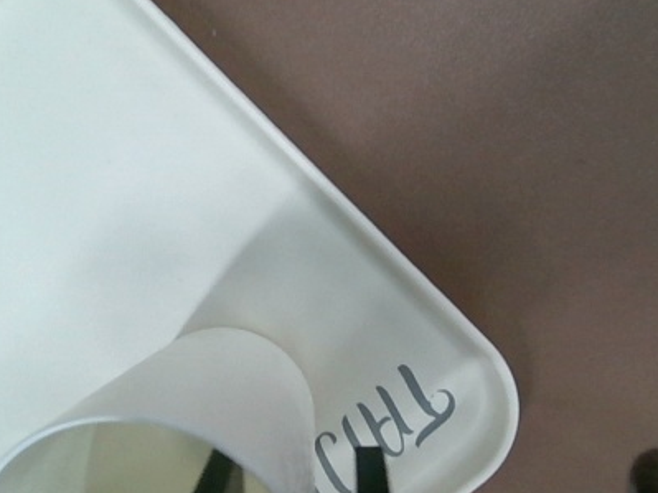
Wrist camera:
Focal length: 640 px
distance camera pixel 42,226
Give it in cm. It's about 20.8 centimetres away.
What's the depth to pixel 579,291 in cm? Maybe 20.0 centimetres.
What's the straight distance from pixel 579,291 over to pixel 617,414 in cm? My estimate is 4.5 centimetres.
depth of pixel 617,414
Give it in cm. That's 20.8 centimetres.
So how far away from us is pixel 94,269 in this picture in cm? 21.0 centimetres or so.
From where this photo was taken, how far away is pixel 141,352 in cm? 21.5 centimetres, roughly.
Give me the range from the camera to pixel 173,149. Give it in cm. It's about 19.9 centimetres away.
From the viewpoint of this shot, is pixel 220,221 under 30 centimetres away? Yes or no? Yes.
